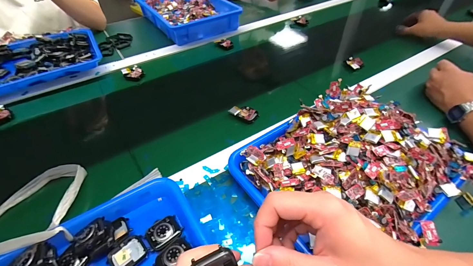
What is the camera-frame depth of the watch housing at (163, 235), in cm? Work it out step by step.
Edges: (149, 243), (177, 221)
Actual span across the view ~ 5.0 cm
Span in pixels = sqrt((177 - 149)**2 + (243 - 221)**2) = 36 px
Focal length ~ 240 px
Distance from the camera = focal length * actual span / span in pixels = 240 * 5.0 / 36 = 33.3 cm
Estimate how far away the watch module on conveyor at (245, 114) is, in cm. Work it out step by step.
Edges: (233, 106), (256, 119)
Actual span across the view ~ 5.6 cm
Span in pixels = sqrt((256 - 233)**2 + (119 - 106)**2) = 26 px
Distance from the camera = focal length * actual span / span in pixels = 240 * 5.6 / 26 = 51.7 cm
